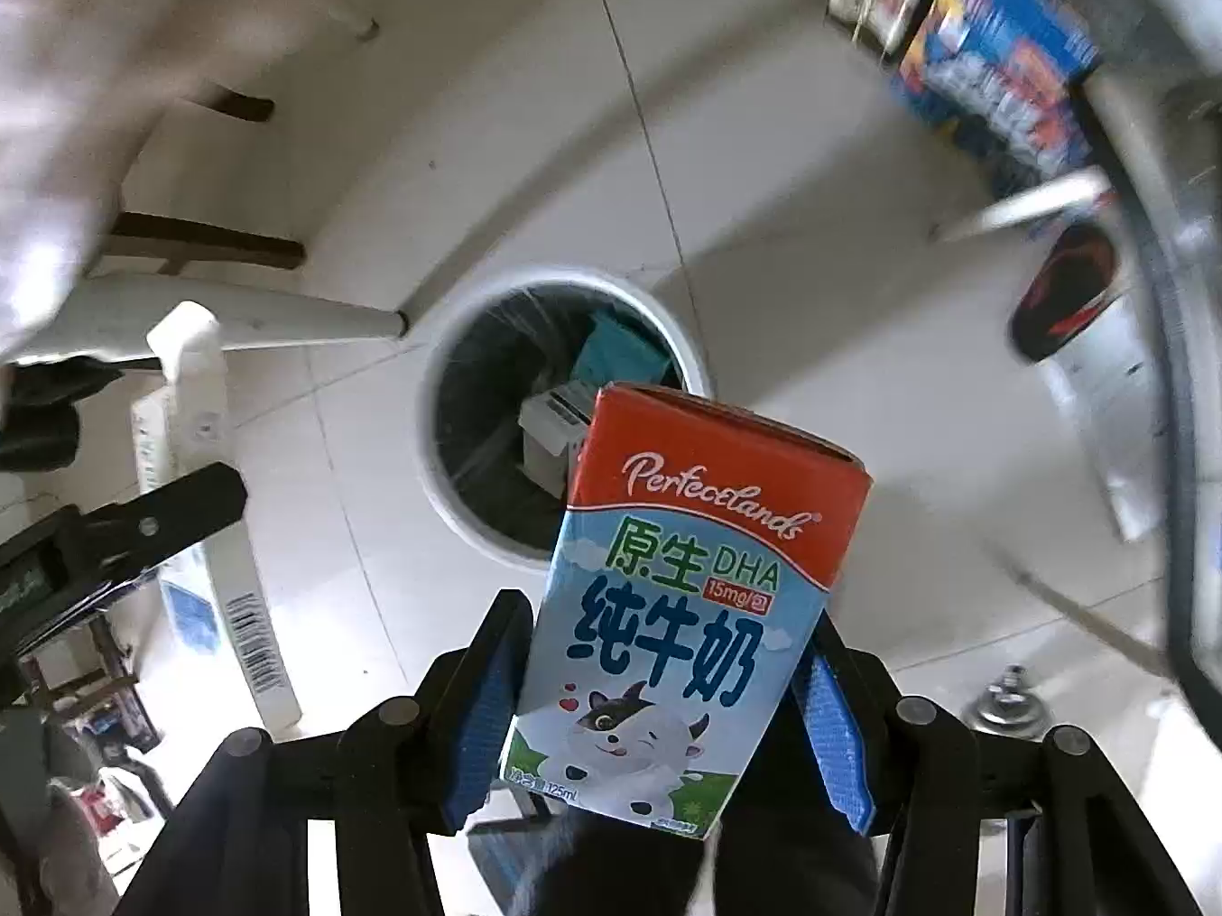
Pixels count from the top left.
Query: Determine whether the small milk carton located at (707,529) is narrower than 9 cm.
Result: yes
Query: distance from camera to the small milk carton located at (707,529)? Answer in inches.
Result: About 3.6 in.
